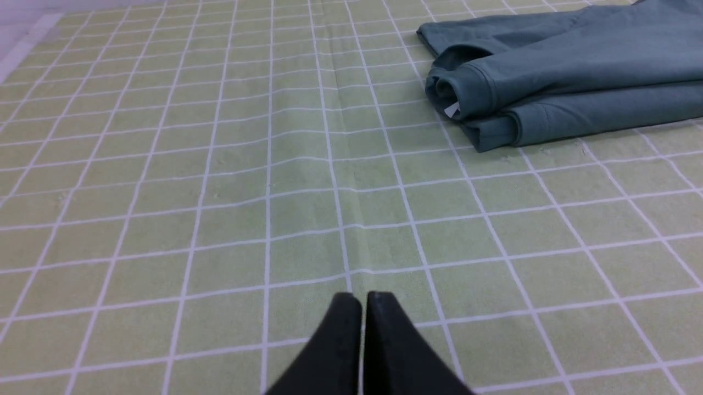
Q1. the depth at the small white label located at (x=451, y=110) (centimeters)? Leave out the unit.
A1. 39.8

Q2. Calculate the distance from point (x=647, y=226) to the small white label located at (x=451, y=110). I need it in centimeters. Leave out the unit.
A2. 16.3

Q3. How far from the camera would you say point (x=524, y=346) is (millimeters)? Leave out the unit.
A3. 249

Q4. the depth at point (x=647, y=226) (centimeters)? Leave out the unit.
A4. 30.8

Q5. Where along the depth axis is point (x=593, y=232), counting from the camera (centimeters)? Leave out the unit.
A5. 30.7

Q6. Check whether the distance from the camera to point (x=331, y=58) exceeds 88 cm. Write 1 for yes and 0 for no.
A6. 0

